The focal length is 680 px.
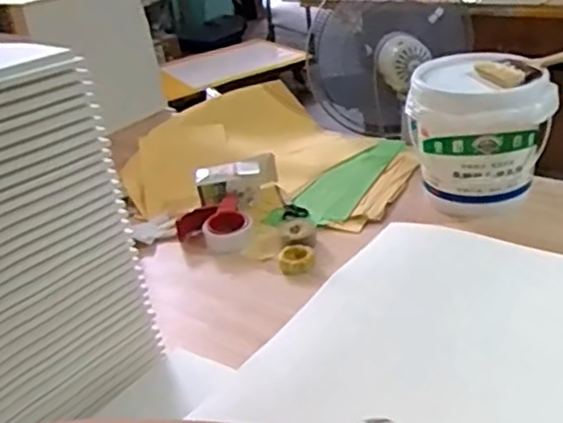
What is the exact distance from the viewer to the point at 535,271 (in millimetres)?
455

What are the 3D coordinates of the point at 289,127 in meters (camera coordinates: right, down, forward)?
(0.021, -0.205, 1.668)

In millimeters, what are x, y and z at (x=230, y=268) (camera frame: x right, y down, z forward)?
(-94, 105, 1245)

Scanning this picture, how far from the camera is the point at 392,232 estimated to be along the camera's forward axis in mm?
485

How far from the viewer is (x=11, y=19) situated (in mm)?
1675

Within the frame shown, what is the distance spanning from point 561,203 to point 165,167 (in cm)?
84.1

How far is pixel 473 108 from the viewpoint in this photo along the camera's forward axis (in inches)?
46.14

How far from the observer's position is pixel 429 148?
127.0cm

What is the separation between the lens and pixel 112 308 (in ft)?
2.976

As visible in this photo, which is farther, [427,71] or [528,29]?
[528,29]

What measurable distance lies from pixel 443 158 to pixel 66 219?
2.334 ft

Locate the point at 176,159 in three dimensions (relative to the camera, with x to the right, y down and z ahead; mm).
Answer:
(-234, -117, 1527)

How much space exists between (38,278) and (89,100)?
0.222m

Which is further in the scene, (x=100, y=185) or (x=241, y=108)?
(x=241, y=108)

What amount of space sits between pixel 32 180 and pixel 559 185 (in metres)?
1.036

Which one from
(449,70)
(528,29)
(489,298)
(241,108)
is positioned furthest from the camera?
(528,29)

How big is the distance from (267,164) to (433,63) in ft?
1.270

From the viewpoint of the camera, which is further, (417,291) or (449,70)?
(449,70)

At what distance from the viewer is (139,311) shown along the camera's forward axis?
93.8 cm

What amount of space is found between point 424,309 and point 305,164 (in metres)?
1.062

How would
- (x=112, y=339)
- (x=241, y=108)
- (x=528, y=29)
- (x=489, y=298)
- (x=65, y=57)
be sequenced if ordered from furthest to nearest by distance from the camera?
(x=528, y=29) → (x=241, y=108) → (x=112, y=339) → (x=65, y=57) → (x=489, y=298)

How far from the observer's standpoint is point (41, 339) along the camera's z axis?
83.9cm

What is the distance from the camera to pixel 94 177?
851mm
